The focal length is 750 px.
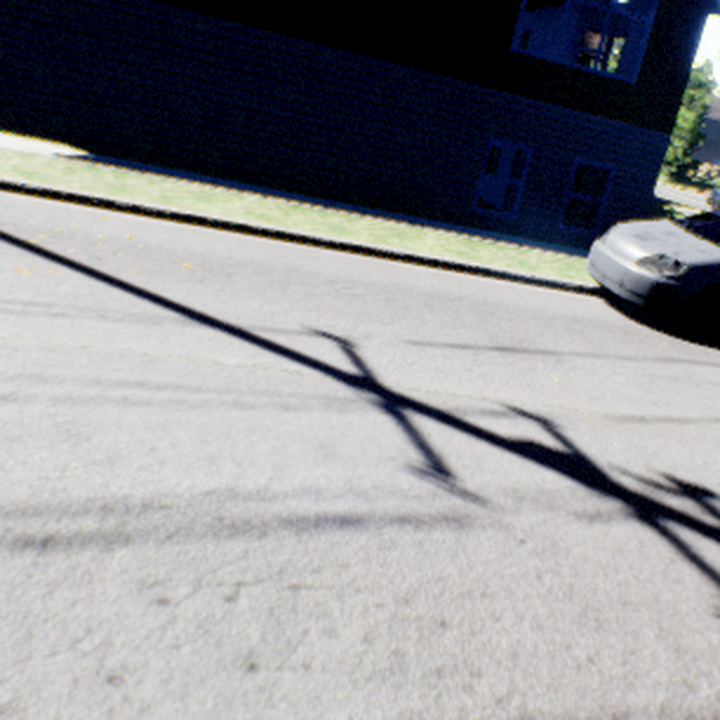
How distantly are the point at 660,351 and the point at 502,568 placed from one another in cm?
519

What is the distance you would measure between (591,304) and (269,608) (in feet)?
24.7

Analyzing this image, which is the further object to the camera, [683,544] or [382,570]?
[683,544]

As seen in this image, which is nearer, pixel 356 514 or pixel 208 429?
pixel 356 514

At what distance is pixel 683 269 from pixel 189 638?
7.62 meters

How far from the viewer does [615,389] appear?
20.6 feet

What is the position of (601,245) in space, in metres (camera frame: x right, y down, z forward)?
(3.21, -1.50, 9.60)

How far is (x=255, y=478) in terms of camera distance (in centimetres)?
381

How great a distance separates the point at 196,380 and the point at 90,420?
841 mm

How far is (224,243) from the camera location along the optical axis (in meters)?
8.53

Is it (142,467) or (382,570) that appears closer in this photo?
(382,570)

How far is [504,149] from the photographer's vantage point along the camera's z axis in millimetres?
26411

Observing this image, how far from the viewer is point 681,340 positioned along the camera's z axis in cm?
857

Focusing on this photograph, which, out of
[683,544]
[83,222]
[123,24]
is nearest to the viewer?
[683,544]

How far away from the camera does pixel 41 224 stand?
771cm

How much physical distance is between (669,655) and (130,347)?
12.2 feet

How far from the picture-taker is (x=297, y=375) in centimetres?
520

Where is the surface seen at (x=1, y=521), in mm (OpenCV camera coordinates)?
(-1388, 634, 3175)

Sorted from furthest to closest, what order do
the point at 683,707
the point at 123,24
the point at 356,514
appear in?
the point at 123,24 → the point at 356,514 → the point at 683,707

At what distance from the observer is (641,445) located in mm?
5170

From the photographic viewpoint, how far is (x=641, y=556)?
12.3ft

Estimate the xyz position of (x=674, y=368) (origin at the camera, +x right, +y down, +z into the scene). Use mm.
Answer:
(3198, 87, 7294)

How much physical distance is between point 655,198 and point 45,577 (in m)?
37.1
